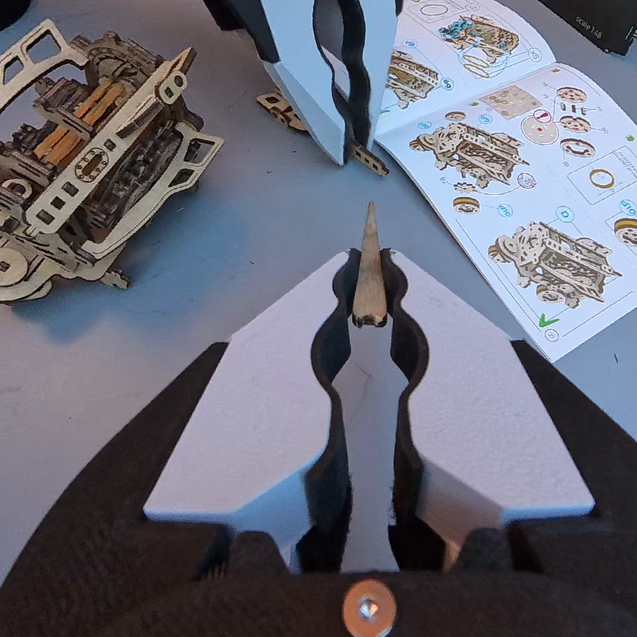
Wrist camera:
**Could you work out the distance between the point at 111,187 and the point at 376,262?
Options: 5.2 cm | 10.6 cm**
10.6 cm

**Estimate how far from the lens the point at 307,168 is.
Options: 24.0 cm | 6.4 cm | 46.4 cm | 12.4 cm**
24.0 cm

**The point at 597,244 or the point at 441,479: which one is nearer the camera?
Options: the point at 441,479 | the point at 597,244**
the point at 441,479

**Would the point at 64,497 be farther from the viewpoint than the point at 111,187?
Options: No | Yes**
No

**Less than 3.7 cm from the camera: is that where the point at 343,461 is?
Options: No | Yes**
No

